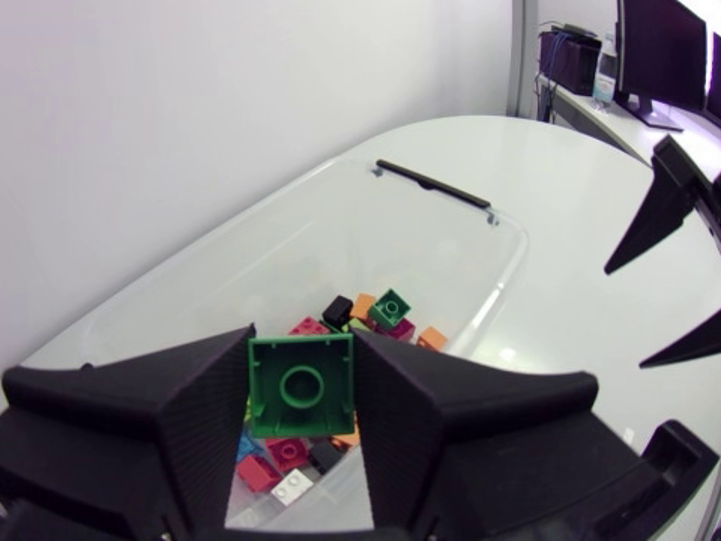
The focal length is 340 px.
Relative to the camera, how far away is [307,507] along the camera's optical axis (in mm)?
116

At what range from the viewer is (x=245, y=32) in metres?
0.399

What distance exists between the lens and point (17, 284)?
293 mm

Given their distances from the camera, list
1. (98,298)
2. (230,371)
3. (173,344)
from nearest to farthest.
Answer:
(230,371) < (173,344) < (98,298)

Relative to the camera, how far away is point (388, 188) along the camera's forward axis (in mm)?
288

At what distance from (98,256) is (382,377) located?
49.9 centimetres

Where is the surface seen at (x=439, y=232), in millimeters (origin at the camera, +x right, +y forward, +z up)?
(67, 280, 31)

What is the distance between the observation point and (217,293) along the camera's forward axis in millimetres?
251

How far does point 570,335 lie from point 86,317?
672mm

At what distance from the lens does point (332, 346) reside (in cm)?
10.2

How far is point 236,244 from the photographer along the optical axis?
0.818 ft

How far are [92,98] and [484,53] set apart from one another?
3.862 feet

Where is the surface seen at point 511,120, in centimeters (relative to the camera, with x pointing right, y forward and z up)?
(41.3, 77.4, 37.6)

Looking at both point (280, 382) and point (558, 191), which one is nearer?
point (280, 382)

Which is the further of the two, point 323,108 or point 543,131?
point 543,131

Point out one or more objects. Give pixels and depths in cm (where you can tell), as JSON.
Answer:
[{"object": "green brick", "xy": [301, 386], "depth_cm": 10.1}, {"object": "clear container", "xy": [283, 256]}]

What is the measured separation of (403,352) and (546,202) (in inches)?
22.64

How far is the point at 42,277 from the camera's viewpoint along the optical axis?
1.067ft
